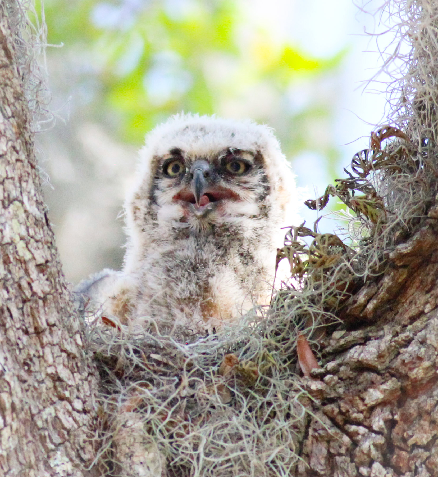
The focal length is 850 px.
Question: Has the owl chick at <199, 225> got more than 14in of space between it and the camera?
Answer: Yes

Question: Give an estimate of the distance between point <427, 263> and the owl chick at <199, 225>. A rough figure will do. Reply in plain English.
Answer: The vector from point <427, 263> to the owl chick at <199, 225> has a length of 8in.

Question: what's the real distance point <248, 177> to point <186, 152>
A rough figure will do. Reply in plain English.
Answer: From point <248, 177> to point <186, 152> it is 2in.

